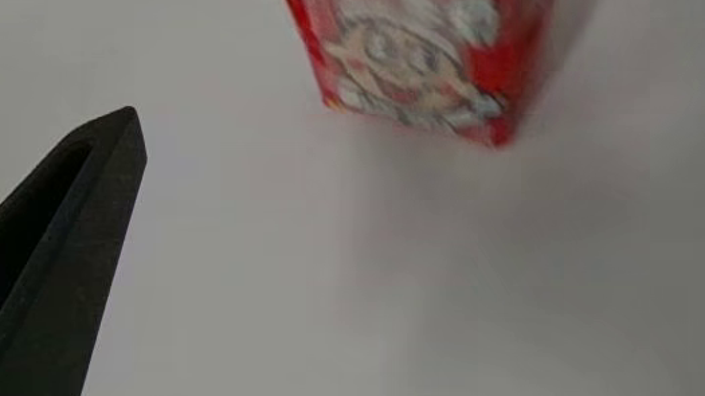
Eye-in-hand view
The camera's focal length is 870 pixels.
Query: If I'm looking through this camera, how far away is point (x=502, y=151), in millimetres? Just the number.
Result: 220
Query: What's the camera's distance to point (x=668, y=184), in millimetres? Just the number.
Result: 211
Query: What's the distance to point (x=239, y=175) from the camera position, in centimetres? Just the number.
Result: 22.7
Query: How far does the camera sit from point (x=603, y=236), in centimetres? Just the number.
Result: 20.8
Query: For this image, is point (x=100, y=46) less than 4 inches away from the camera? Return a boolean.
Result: False
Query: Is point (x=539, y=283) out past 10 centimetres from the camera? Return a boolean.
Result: True
